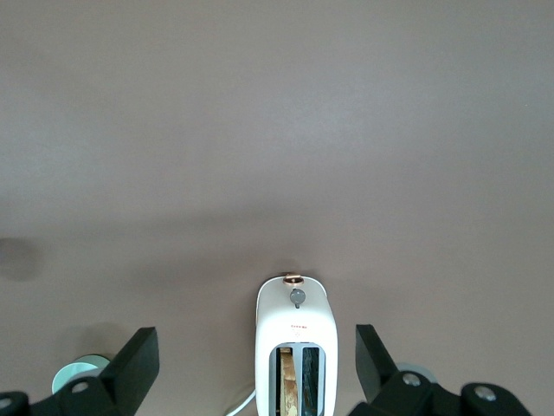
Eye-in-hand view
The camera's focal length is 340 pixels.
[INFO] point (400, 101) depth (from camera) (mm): 616
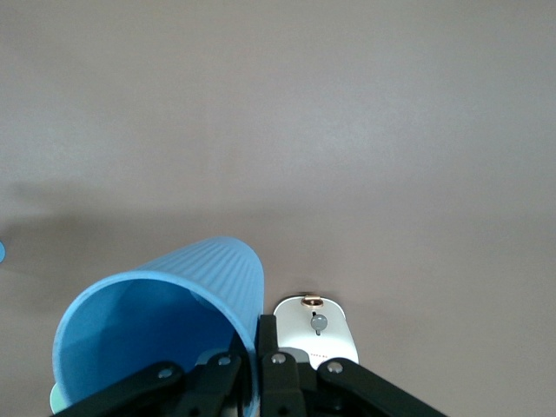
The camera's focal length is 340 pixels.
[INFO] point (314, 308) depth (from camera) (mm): 567
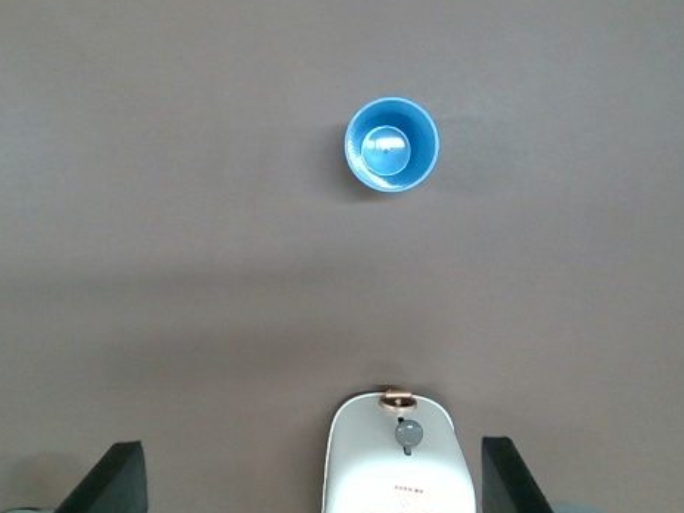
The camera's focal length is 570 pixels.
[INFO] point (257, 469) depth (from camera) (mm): 658
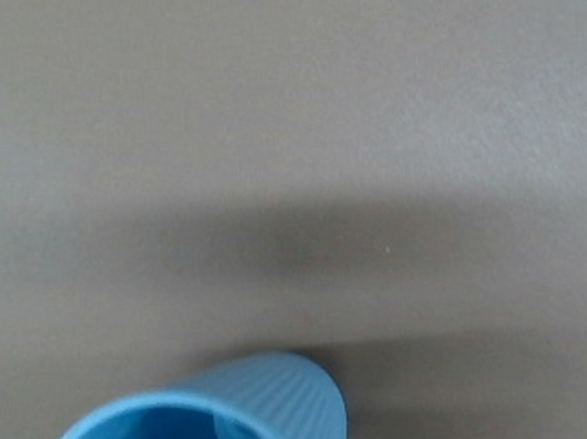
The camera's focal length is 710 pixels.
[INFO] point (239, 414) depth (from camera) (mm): 181
